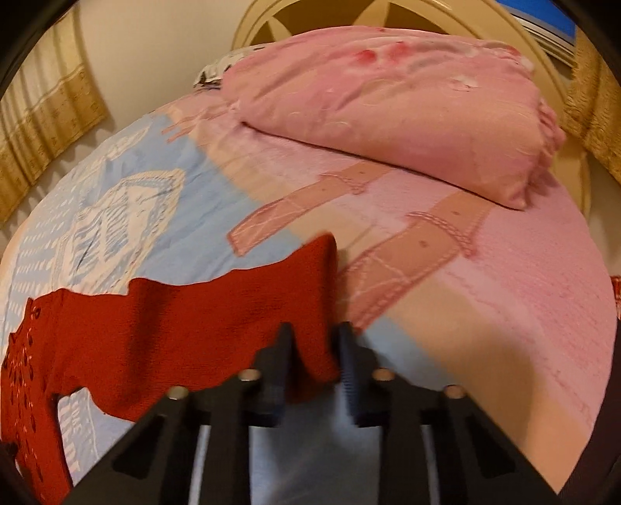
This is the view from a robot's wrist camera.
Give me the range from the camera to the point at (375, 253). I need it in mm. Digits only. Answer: 166
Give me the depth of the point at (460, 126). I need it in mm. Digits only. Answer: 166
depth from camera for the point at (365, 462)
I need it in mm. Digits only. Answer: 88
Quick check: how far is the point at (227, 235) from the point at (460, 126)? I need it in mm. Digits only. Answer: 254
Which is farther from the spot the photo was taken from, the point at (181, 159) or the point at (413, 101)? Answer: point at (181, 159)
